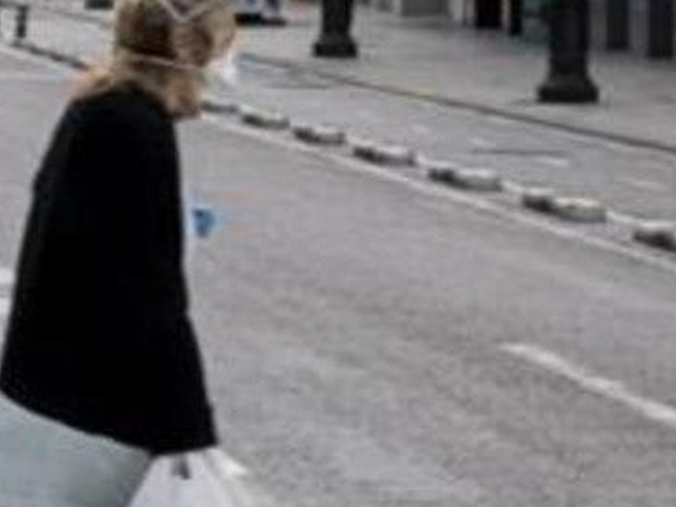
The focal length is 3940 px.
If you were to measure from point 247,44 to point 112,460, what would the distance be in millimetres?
48071

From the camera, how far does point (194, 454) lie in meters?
8.55

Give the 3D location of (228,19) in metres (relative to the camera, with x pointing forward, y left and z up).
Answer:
(8.77, 0.24, 0.52)

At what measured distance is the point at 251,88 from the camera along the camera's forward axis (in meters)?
42.6

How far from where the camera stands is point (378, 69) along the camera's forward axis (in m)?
47.1

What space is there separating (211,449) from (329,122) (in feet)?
90.2

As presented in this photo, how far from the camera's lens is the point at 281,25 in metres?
63.5

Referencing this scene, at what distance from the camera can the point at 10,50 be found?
5352cm

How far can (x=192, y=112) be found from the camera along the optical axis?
8.69 metres

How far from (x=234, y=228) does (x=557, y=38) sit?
15995 millimetres

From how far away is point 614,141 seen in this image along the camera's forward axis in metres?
33.5

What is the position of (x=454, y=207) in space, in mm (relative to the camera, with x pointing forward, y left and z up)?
(25481, -754, 294)

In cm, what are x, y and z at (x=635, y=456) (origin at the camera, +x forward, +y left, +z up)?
(1349, -101, -69)

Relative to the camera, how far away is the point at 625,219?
24.3 meters

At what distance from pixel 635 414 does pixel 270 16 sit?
5010 cm

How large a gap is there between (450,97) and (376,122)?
170 inches

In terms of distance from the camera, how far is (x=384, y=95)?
1641 inches
